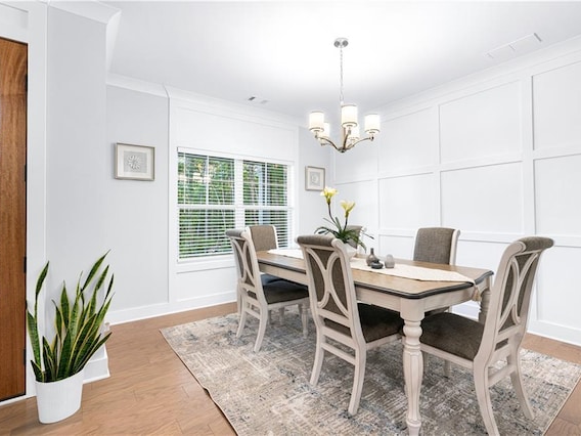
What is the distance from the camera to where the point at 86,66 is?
2179mm

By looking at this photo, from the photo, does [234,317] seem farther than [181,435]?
Yes

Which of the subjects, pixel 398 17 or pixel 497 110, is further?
pixel 497 110

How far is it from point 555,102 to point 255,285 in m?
3.25

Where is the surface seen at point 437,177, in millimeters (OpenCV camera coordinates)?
(1818, -499, 3640)

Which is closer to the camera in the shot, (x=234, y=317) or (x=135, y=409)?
(x=135, y=409)

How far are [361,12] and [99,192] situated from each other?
234 centimetres

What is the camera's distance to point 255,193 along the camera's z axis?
4.46m

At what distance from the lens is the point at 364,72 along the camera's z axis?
3197mm

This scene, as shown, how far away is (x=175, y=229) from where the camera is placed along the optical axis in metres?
3.76

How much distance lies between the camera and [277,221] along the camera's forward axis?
4729mm

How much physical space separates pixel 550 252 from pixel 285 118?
12.0ft

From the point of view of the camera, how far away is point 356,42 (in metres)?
2.62

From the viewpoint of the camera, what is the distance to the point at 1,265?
193 centimetres

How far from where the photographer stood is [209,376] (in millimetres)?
2199

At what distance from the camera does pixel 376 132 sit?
2.59m

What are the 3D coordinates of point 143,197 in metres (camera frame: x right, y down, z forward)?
(-1.68, -0.24, 3.56)

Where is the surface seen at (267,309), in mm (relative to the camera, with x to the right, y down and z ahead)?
(-192, 788, 2608)

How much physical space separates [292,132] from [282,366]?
348 centimetres

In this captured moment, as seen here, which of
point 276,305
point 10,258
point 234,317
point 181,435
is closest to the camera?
point 181,435

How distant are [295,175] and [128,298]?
2794 mm

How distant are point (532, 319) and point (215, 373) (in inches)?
119

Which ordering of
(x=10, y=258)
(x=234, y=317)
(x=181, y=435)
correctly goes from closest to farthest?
(x=181, y=435) → (x=10, y=258) → (x=234, y=317)
